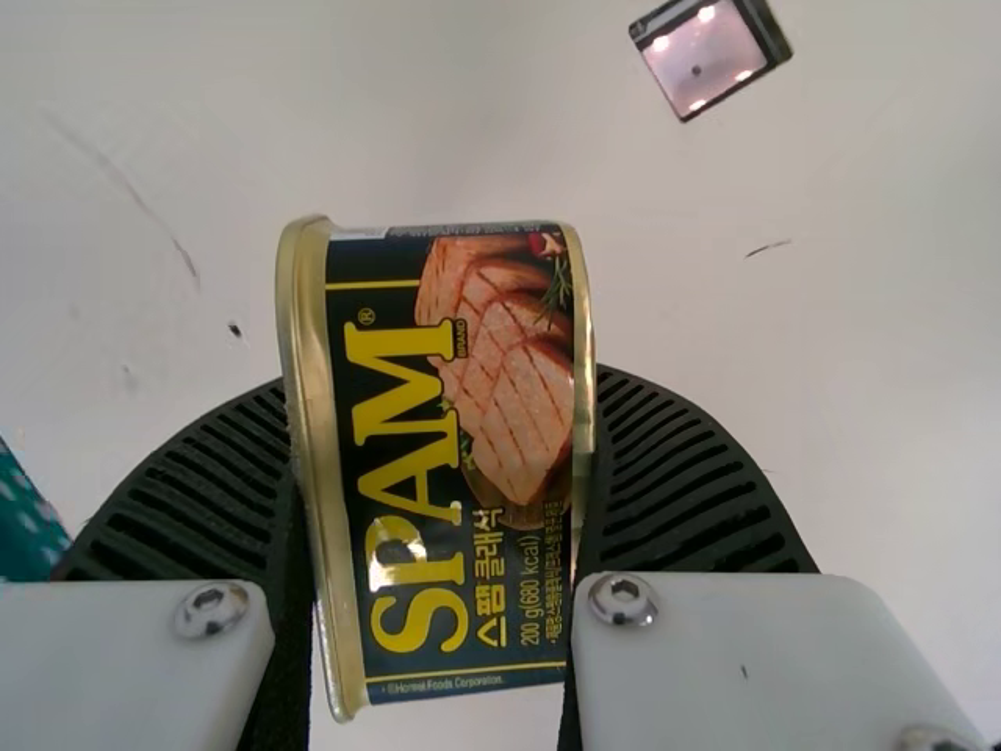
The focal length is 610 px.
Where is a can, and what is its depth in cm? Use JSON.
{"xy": [435, 343], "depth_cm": 9.5}
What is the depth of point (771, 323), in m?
0.292
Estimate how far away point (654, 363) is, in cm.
29.4
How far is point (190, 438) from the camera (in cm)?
10.1
